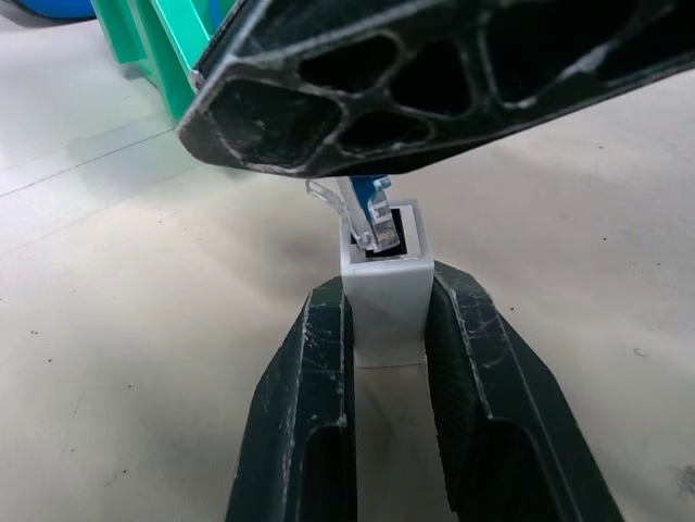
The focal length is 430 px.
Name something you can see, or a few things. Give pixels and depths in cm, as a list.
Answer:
- tiny white boxy plastic coupler [387,291]: 8.2 cm

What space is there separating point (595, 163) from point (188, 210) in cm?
14.9

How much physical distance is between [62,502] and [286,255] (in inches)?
3.09

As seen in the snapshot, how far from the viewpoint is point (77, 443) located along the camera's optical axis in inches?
3.68

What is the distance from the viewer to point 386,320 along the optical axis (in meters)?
0.087

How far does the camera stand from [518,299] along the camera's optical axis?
113mm

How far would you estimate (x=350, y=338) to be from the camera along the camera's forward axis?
0.072 meters

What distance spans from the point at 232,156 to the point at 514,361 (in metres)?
0.051

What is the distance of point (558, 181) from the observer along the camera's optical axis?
0.150 m

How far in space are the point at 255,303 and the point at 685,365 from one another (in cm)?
10.7

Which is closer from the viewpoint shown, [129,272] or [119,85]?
[129,272]

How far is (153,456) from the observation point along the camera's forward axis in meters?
0.090

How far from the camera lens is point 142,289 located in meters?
0.124

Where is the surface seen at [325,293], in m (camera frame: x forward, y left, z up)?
(0.081, 0.004, -0.006)

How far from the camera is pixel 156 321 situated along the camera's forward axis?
0.378ft

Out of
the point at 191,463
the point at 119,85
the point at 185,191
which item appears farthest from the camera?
the point at 119,85

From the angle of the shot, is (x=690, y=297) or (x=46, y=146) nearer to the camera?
(x=690, y=297)

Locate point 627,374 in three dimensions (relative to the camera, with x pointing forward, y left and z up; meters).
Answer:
(0.098, -0.065, -0.026)
